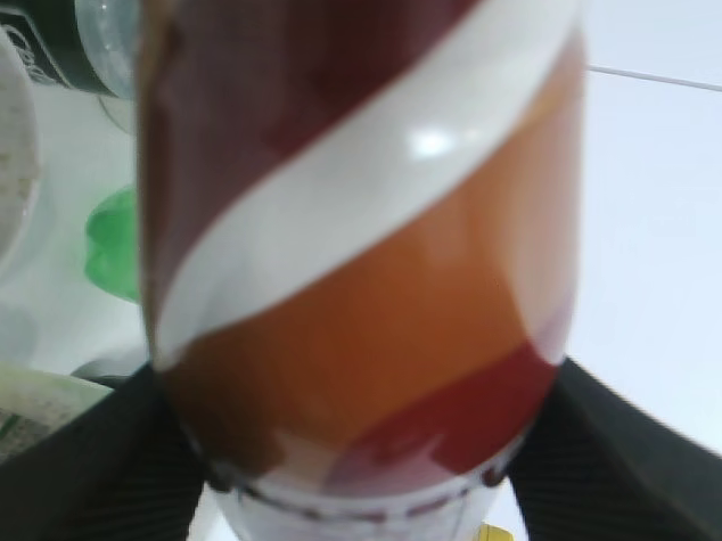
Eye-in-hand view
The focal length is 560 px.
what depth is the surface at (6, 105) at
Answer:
12.7 cm
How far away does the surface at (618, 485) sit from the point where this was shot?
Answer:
7.1 cm
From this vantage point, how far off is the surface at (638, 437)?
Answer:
7.5 cm
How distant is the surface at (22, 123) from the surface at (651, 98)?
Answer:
41.1 cm
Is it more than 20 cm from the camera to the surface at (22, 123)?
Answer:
Nope
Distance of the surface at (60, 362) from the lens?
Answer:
28.4 cm
